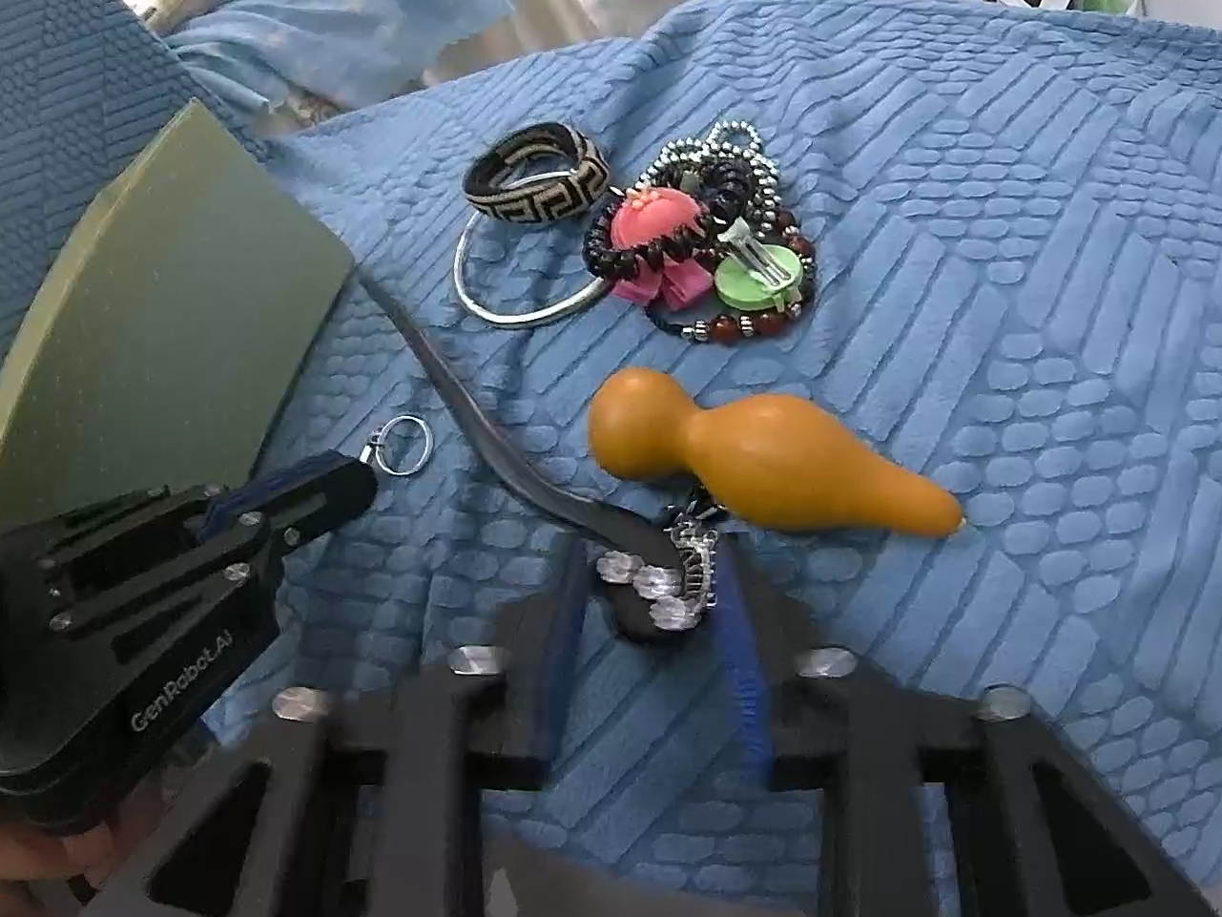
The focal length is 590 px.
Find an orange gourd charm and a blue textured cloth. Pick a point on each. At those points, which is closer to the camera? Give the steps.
Orange gourd charm: at (773, 458), depth ≈ 11.7 cm
Blue textured cloth: at (364, 2), depth ≈ 44.5 cm
Compare the depths: 11.7 < 44.5
Answer: orange gourd charm
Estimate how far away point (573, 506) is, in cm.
14.3
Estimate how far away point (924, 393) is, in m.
0.136
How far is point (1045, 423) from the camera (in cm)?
12.3
